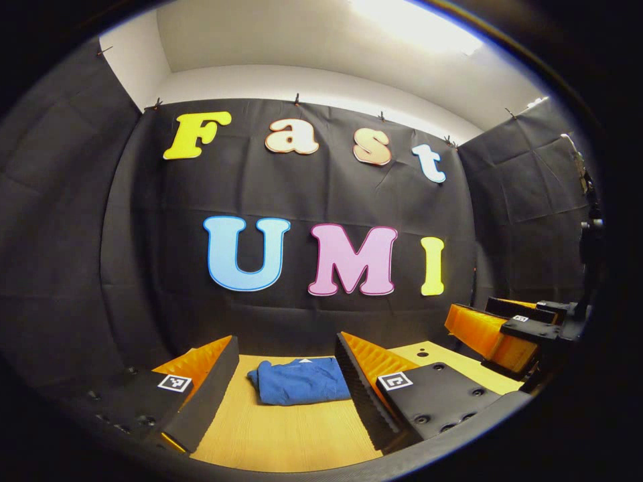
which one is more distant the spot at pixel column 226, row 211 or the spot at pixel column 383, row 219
The spot at pixel column 383, row 219
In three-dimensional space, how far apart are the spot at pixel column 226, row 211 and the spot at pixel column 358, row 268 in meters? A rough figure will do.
Approximately 0.57 m
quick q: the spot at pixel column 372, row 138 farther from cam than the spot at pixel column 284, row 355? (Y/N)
Y
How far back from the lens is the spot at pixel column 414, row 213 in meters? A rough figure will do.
Approximately 0.98 m
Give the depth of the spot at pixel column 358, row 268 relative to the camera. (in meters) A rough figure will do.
Approximately 0.85 m
